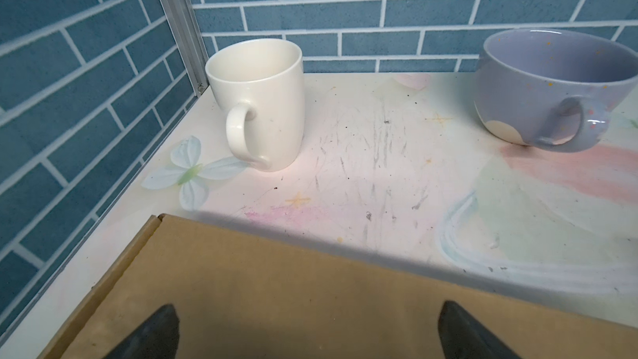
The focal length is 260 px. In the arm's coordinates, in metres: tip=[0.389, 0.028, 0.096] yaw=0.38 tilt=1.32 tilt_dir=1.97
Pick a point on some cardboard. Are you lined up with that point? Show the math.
Cardboard: at (280, 308)
Going straight down, the gripper lands at: (308, 349)
Error right in the picture ≈ -0.014 m
Error up in the picture ≈ 0.016 m
Picture right, in the arm's axes = (cos(yaw), sin(yaw)) = (cos(0.38), sin(0.38)) = (0.929, 0.371)
Picture up, in the arm's axes = (-sin(yaw), cos(yaw)) = (-0.371, 0.929)
Move = error right × picture right + error up × picture up = -0.014 × (0.929, 0.371) + 0.016 × (-0.371, 0.929) = (-0.019, 0.010) m
Goal = tip + move = (0.389, 0.028) + (-0.019, 0.010) = (0.370, 0.038) m
Distance to move = √((-0.019)² + 0.010²) = 0.021 m
Lined up (within 0.02 m)? 0.021 ≥ 0.02, so no
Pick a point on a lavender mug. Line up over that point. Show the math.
Lavender mug: at (552, 120)
Going straight down, the gripper lands at: (308, 349)
Error right in the picture ≈ 0.208 m
Error up in the picture ≈ 0.147 m
Picture right, in the arm's axes = (cos(yaw), sin(yaw)) = (cos(0.38), sin(0.38)) = (0.929, 0.371)
Picture up, in the arm's axes = (-sin(yaw), cos(yaw)) = (-0.371, 0.929)
Move = error right × picture right + error up × picture up = 0.208 × (0.929, 0.371) + 0.147 × (-0.371, 0.929) = (0.139, 0.214) m
Goal = tip + move = (0.389, 0.028) + (0.139, 0.214) = (0.528, 0.242) m
Distance to move = √(0.139² + 0.214²) = 0.255 m
Lined up before moving (within 0.02 m)? 0.255 ≥ 0.02, so no
